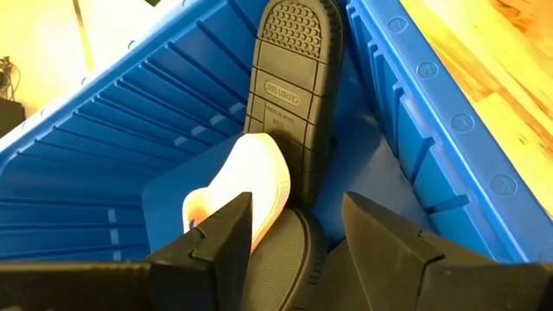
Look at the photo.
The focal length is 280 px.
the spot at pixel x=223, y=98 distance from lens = 33 cm
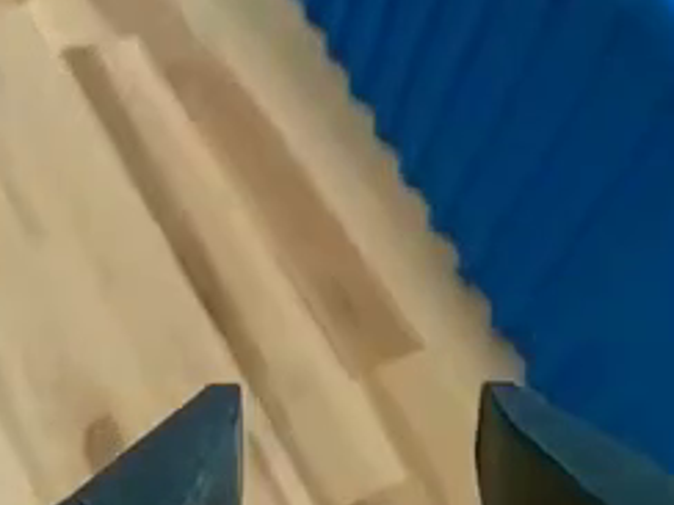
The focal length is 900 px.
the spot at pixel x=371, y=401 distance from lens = 39 cm
